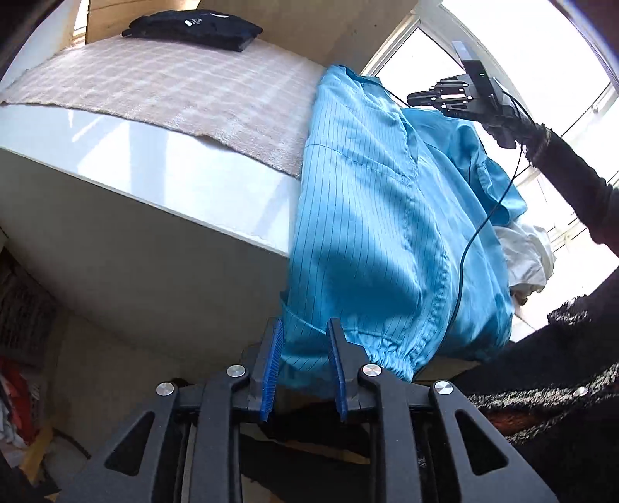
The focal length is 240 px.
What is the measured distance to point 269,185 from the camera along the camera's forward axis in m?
0.157

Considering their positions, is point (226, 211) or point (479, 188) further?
point (479, 188)

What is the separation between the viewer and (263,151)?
0.173 metres

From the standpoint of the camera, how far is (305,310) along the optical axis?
0.427 ft

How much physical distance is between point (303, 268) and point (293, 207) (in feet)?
0.157

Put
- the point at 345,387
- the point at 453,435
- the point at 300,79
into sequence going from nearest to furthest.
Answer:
the point at 453,435 → the point at 345,387 → the point at 300,79

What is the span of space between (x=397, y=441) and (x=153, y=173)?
17.2cm

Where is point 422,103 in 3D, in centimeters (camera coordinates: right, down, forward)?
(16.0, -21.9, 24.5)

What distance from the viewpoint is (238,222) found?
13.0cm

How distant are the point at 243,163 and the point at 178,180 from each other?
5.0 centimetres

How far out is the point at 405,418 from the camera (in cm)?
5.3

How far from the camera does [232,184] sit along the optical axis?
0.466ft

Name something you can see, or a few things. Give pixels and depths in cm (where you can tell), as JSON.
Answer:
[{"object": "counter", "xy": [163, 163], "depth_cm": 12.5}, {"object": "white garment", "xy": [528, 255]}]

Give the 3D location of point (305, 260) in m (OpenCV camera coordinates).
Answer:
(0.000, -0.001, 0.129)

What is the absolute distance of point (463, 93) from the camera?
0.746 feet

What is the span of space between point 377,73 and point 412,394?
842 mm

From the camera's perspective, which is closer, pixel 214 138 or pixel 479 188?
pixel 214 138

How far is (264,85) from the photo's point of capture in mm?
255
